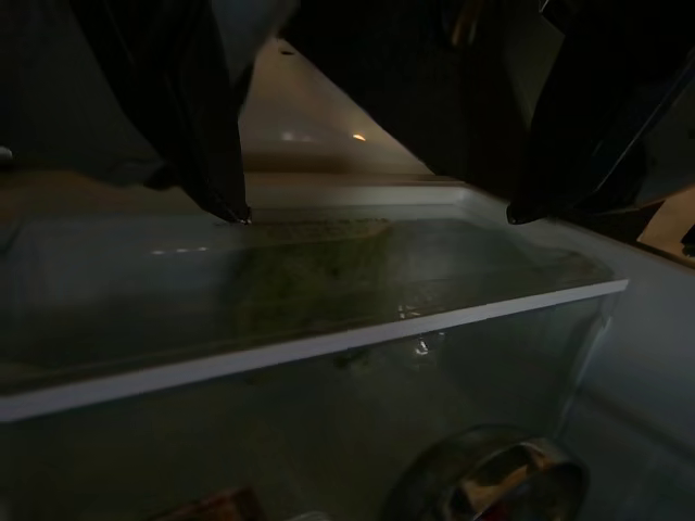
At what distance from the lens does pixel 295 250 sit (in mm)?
371

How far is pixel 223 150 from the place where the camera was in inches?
3.38

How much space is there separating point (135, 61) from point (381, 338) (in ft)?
0.64

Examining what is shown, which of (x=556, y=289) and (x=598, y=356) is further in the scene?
(x=598, y=356)

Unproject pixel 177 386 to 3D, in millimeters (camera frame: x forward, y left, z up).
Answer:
(185, 74, -50)

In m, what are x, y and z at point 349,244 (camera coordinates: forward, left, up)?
(0.397, -0.001, 0.024)

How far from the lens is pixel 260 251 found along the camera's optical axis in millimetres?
358

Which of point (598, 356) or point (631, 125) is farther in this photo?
point (598, 356)

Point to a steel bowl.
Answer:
(495, 479)

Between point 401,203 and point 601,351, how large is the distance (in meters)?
0.27

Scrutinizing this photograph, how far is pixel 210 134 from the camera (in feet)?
0.26

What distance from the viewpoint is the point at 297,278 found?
32.7 cm

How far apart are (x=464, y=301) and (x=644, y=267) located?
0.22m

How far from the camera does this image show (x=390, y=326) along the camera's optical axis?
23.8cm

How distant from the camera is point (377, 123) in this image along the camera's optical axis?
592 millimetres

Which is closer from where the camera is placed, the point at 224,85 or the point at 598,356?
the point at 224,85

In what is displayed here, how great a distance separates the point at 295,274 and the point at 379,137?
0.34m

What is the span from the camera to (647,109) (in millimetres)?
67
